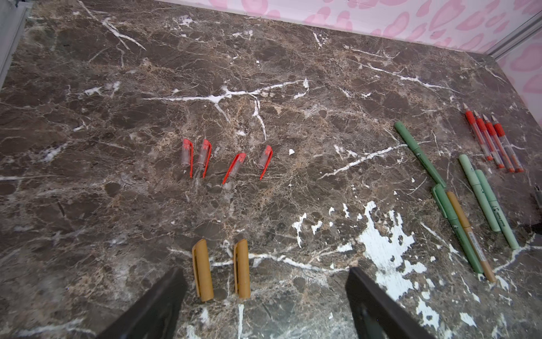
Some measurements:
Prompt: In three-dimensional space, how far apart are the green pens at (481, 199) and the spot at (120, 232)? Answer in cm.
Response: 58.3

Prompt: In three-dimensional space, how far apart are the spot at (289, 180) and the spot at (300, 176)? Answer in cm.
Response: 1.9

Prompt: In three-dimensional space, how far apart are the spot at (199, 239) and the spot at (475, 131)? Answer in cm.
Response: 60.8

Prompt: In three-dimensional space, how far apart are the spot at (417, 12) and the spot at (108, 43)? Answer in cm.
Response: 67.0

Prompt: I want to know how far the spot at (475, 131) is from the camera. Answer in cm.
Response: 42.6

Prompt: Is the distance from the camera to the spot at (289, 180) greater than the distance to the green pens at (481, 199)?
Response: No.

